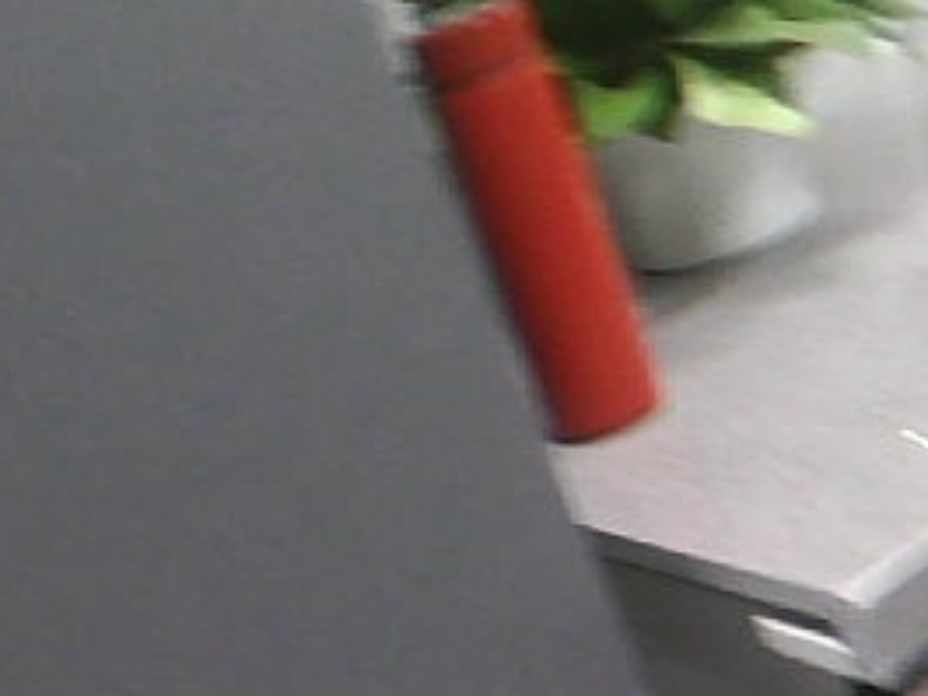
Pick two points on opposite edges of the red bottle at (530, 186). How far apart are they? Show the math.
Actual span ≈ 25.0 cm
Opposite edges: (467, 13), (618, 427)
Apparent span = sqrt((618 - 467)^2 + (427 - 13)^2) = 441 px
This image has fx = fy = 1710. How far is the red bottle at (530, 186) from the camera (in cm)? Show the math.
Distance from the camera = focal length * actual span / apparent span = 1710 * 25.0 / 441 = 96.9 cm
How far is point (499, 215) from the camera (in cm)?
92.3
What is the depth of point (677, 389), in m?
1.01
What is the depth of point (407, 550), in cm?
59.6
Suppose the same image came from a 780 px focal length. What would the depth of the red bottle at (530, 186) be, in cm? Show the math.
Distance from the camera = focal length * actual span / apparent span = 780 * 25.0 / 441 = 44.2 cm
